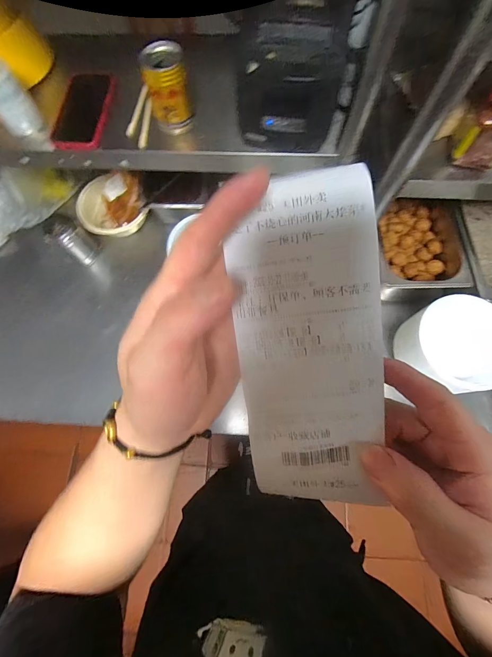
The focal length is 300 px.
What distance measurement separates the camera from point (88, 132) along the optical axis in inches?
20.07

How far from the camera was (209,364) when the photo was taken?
0.606 ft

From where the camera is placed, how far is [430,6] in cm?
44.8

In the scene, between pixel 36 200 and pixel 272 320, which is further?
pixel 36 200

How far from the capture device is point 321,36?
38.6cm

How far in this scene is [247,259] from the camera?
0.523ft

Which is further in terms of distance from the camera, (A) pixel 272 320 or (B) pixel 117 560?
(B) pixel 117 560

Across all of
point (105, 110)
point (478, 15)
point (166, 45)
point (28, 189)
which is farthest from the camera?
point (28, 189)

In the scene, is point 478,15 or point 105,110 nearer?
point 478,15

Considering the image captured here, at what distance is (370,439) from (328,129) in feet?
1.532

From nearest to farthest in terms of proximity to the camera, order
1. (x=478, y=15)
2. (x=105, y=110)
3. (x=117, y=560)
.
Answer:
(x=117, y=560), (x=478, y=15), (x=105, y=110)

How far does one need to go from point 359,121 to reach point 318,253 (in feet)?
1.296

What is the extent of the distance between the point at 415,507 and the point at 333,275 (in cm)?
12.3

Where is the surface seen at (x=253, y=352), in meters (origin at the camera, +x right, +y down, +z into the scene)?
(0.004, 0.013, 0.167)

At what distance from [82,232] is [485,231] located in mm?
947

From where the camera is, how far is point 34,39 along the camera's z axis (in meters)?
0.536

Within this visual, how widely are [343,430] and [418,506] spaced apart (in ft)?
0.159

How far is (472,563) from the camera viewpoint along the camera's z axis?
14.5cm

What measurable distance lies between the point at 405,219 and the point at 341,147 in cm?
30.0

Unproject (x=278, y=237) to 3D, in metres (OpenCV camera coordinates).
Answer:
(0.017, -0.047, 0.157)

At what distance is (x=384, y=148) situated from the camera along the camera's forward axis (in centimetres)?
59.3

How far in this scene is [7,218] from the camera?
0.703m

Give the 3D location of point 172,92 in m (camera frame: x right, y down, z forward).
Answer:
(-0.110, -0.353, 0.456)
